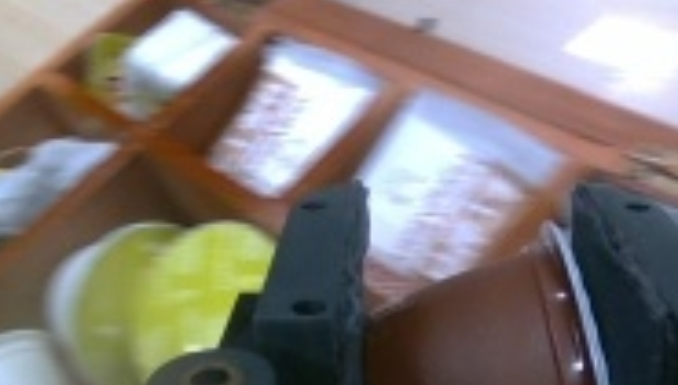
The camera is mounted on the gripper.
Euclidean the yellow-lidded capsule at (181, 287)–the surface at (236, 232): 1 inch
